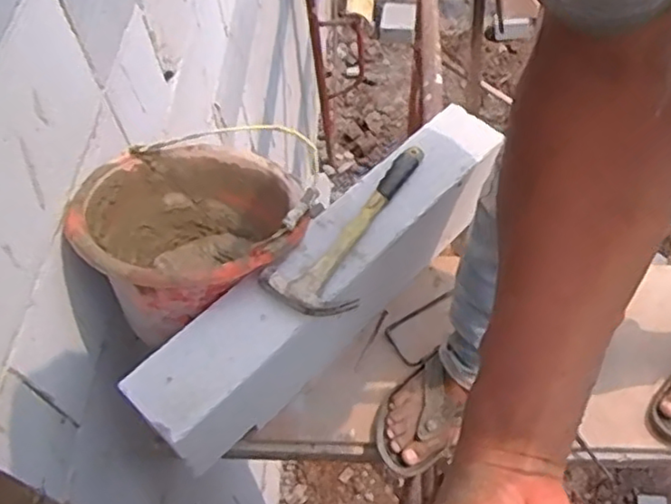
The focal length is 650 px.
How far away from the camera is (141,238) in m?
0.932

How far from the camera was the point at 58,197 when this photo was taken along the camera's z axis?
781mm

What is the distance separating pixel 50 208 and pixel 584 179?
2.065ft

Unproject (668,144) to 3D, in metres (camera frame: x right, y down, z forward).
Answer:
(0.165, -0.053, 0.315)

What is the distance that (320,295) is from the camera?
0.767 m

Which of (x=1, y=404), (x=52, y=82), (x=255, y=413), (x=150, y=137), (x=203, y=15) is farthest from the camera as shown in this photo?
(x=203, y=15)

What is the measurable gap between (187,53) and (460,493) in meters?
1.107

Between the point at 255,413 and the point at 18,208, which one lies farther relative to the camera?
the point at 255,413

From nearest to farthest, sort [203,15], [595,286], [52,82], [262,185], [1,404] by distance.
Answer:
[595,286], [1,404], [52,82], [262,185], [203,15]

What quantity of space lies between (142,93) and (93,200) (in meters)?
0.322

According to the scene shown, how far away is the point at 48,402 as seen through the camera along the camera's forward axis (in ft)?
2.530

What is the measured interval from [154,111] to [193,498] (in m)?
0.820

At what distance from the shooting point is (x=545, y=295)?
321 mm

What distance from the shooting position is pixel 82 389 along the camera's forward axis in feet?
2.807

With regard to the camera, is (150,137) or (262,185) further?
(150,137)

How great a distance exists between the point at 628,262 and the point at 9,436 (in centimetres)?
63.5

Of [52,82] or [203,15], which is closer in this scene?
[52,82]

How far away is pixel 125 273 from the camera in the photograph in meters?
0.714

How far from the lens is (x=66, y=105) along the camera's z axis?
794 millimetres

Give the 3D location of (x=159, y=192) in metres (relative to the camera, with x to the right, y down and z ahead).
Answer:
(-0.248, -0.084, 0.938)

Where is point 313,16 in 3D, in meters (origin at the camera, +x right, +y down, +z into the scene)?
(-0.084, -0.918, 2.559)

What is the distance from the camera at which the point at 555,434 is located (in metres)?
0.319

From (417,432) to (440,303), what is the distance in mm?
209
